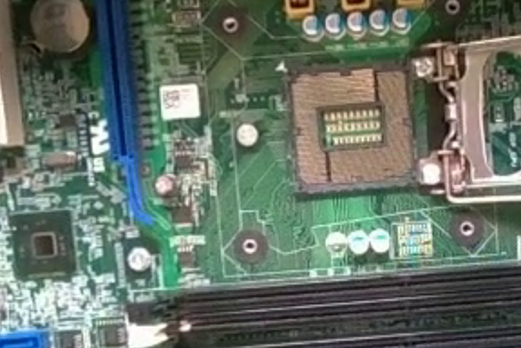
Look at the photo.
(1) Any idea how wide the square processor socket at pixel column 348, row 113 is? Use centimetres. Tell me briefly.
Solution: Around 4.0 centimeters, I'd say.
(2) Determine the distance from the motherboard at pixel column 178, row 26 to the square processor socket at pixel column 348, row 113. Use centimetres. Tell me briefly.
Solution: Around 6.5 centimeters, point to point.
